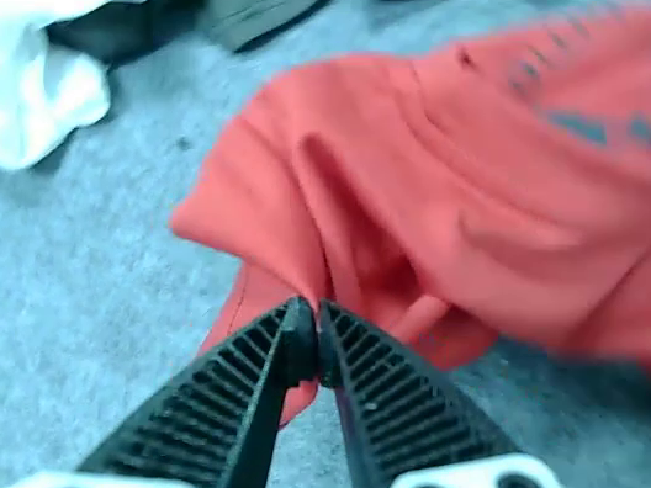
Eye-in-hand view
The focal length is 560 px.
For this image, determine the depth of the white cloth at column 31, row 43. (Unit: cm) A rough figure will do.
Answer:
31 centimeters.
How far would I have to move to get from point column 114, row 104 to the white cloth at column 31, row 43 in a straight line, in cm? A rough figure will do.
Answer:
5 centimeters.
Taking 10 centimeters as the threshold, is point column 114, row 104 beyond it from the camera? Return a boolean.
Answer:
True
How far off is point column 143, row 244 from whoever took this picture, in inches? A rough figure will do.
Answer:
12 inches.
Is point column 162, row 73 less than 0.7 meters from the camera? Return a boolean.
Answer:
True
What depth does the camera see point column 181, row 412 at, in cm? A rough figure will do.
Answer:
9 centimeters.
